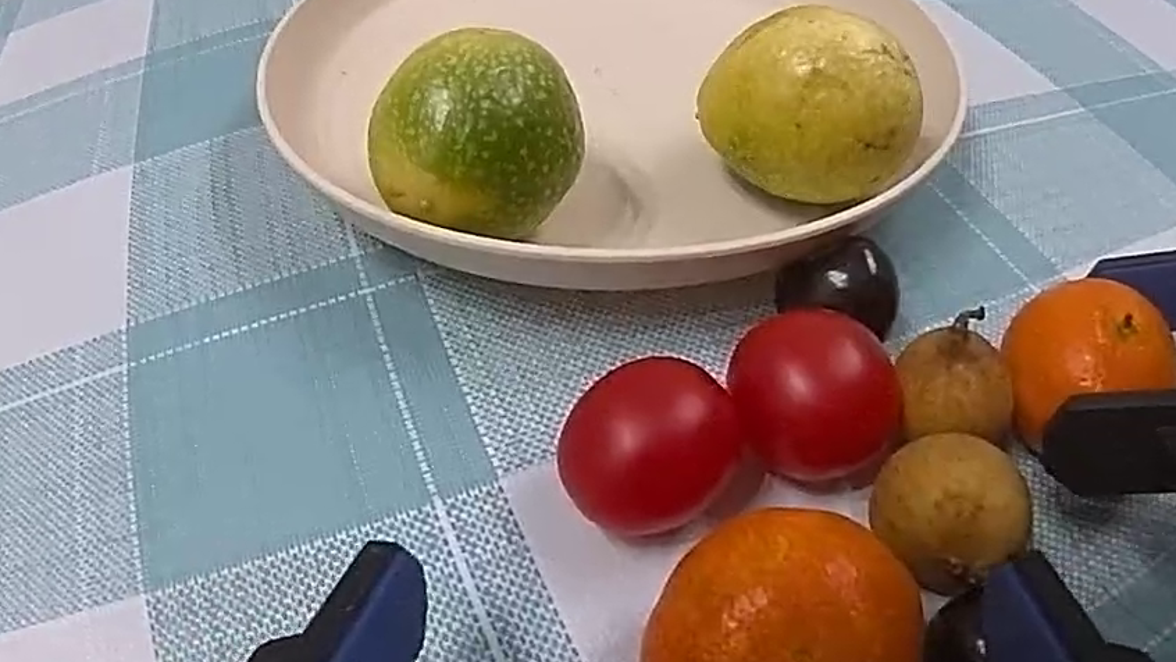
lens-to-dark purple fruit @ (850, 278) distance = 0.171 metres
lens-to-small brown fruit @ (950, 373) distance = 0.156 metres
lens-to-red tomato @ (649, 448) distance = 0.138 metres
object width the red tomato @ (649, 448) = 0.031 metres
